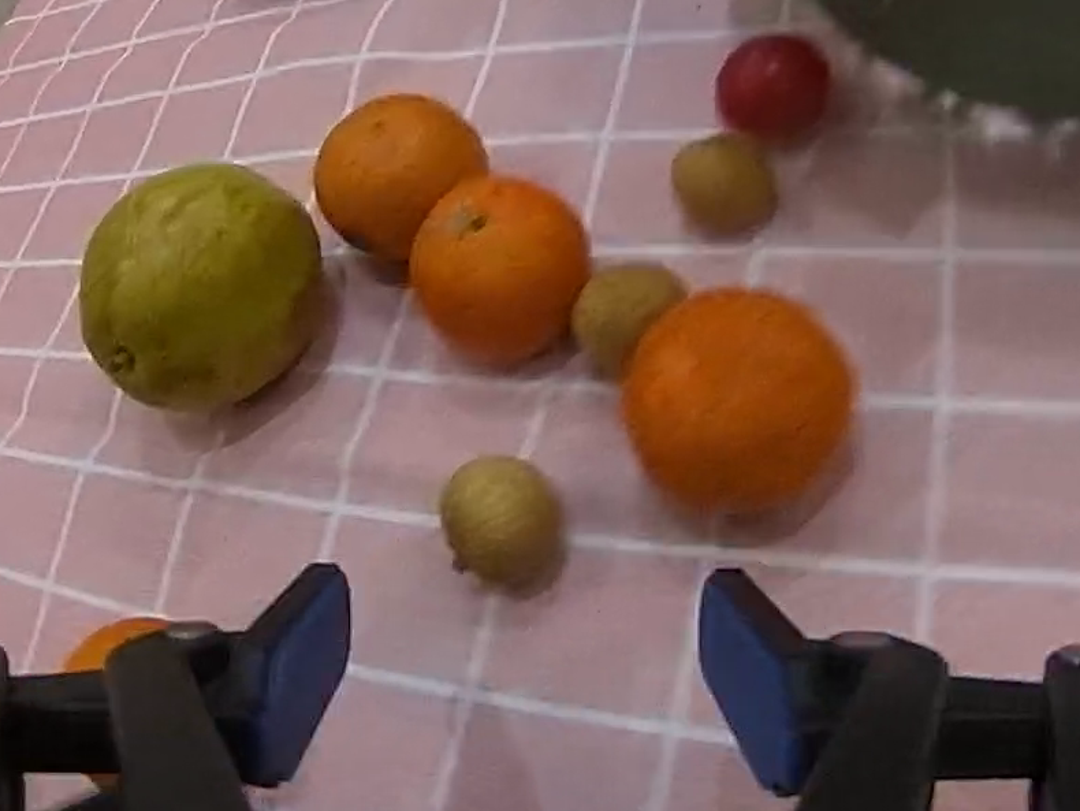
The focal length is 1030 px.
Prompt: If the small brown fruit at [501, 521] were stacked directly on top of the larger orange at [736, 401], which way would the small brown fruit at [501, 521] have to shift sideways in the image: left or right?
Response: right

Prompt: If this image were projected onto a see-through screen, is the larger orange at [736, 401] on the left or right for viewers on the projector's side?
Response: right

